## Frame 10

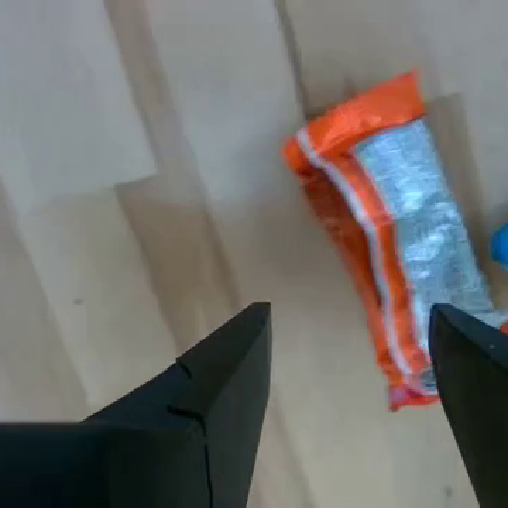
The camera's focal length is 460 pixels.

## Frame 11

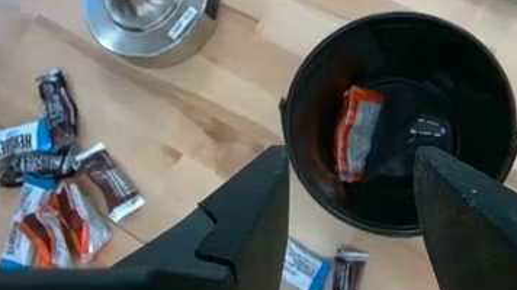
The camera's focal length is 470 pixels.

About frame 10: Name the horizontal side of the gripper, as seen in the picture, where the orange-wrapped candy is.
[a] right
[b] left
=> a
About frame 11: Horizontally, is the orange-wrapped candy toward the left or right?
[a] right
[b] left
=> a
